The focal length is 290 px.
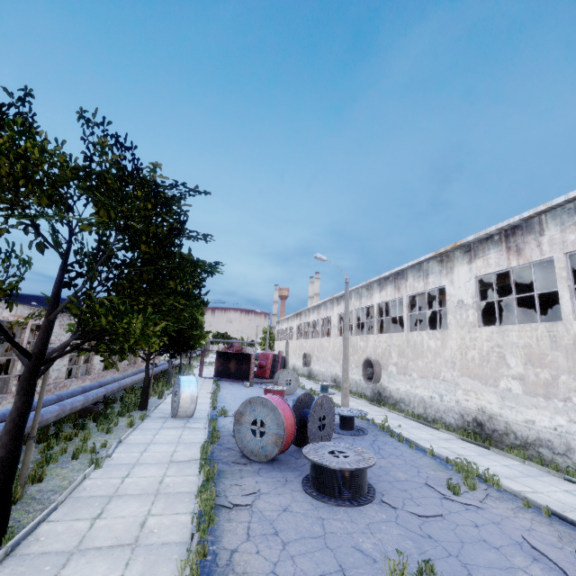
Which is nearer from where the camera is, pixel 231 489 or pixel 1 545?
pixel 1 545

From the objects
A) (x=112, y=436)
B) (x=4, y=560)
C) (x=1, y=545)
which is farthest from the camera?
(x=112, y=436)

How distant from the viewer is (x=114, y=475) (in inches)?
320

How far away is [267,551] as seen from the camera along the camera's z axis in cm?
547

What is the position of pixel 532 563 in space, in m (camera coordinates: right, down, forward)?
(4.72, 5.33, 5.57)

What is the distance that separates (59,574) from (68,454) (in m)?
5.98

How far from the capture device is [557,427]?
422 inches

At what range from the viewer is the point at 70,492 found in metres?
7.03

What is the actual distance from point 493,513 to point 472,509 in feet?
1.62

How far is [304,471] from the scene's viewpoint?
30.2 feet

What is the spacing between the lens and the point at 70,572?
470 centimetres

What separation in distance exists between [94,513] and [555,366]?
15317 mm

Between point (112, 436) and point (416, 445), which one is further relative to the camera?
point (416, 445)

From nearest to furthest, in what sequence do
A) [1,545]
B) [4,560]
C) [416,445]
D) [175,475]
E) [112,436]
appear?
[4,560] → [1,545] → [175,475] → [112,436] → [416,445]

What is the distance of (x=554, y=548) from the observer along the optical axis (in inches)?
236

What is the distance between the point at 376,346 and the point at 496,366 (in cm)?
1062

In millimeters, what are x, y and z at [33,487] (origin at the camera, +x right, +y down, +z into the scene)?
(-6400, 5018, 7250)

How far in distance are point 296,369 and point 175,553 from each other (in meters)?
42.1

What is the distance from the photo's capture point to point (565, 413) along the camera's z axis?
1052cm

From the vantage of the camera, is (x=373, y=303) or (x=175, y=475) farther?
(x=373, y=303)

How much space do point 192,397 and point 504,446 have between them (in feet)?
47.2

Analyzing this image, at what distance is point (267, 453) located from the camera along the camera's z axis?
9539 millimetres

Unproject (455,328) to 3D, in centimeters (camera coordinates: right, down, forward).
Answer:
(923, 225, 1584)
